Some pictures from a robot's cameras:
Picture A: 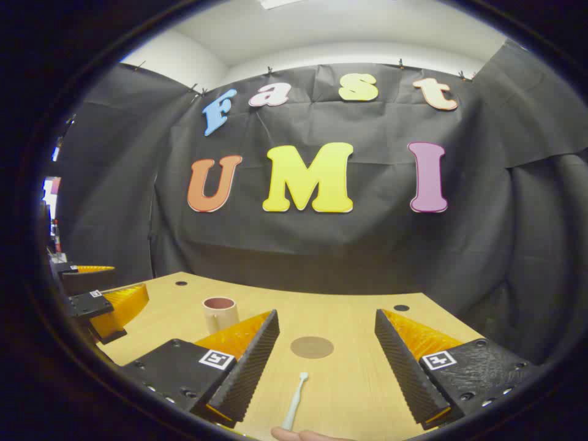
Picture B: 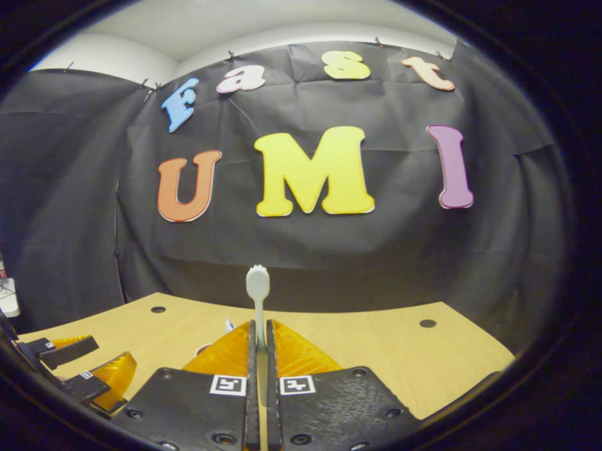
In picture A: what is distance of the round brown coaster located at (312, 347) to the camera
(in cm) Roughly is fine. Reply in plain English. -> About 34 centimetres.
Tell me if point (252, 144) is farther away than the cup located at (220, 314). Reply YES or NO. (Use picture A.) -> YES
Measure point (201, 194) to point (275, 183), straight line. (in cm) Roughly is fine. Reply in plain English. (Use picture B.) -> That's roughly 29 centimetres.
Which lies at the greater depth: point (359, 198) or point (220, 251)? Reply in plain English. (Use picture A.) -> It's point (220, 251).
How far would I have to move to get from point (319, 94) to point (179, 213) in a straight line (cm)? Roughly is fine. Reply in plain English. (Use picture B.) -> Approximately 76 centimetres.
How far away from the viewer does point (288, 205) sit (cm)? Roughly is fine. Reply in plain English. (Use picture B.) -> About 63 centimetres.
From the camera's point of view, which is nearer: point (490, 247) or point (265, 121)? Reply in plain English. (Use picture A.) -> The nearer one is point (490, 247).
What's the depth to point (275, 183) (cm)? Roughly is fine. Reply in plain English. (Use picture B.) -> Estimated at 64 centimetres.
